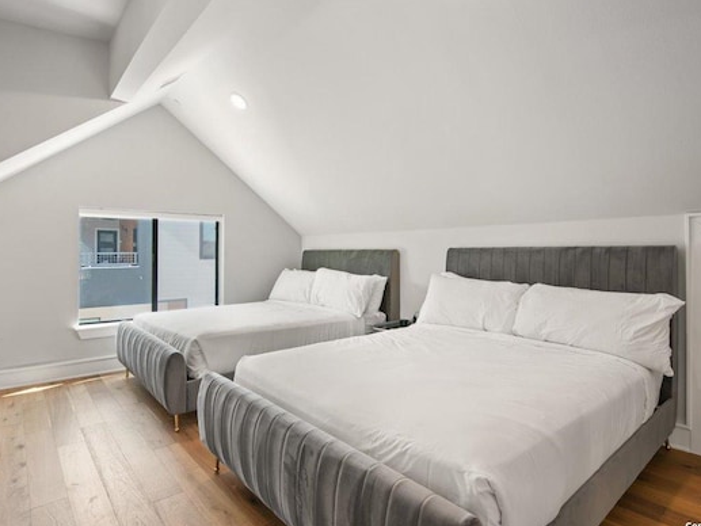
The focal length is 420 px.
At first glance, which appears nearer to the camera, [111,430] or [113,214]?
[111,430]

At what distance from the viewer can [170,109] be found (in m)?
4.09

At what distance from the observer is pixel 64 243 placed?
3.58 metres

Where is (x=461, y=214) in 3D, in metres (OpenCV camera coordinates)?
(0.91, -0.40, 3.48)

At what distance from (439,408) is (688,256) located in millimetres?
1979

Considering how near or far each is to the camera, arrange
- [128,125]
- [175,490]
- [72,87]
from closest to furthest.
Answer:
[175,490]
[72,87]
[128,125]

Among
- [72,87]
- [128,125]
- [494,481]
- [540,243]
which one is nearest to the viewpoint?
[494,481]

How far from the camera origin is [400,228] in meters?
4.06

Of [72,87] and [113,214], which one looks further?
[113,214]

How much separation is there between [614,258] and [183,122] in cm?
398

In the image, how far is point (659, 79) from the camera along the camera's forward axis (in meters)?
1.90

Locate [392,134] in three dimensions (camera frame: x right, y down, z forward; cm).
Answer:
(29, -90, 291)

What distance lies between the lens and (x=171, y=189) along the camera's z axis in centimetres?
418

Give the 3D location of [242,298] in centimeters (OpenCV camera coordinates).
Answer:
(-127, 41, 477)

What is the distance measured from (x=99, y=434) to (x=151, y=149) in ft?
8.78

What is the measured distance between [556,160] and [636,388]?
133 centimetres

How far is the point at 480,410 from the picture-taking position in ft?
5.05

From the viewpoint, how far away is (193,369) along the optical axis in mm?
2762

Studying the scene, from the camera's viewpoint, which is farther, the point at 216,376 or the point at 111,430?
the point at 111,430

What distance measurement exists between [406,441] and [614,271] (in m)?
2.05

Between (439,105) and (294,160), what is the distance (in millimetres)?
1632

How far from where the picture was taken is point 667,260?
8.20ft

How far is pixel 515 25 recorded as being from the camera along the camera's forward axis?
6.26 feet
